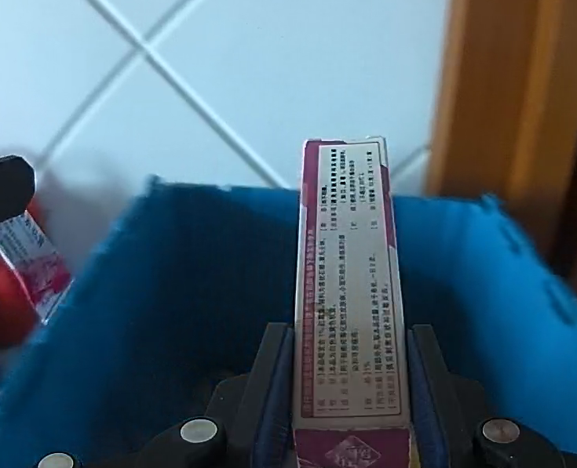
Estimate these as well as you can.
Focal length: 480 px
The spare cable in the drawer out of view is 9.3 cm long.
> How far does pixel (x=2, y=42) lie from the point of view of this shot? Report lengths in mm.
599 mm
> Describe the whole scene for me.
A dark gripper holds a long, slim white and purple box with Chinese text upright in front of an open blue bin. Behind the bin are a pale tiled wall and a brown wood-like panel. Something red and a patterned item are partly visible at the left edge.
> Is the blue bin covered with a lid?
No, it's open.
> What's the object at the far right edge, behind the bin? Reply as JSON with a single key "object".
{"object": "brown wood-like frame or panel"}
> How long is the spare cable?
9.3 cm
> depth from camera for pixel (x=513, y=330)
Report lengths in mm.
406 mm
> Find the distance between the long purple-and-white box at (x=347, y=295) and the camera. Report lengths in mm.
120 mm
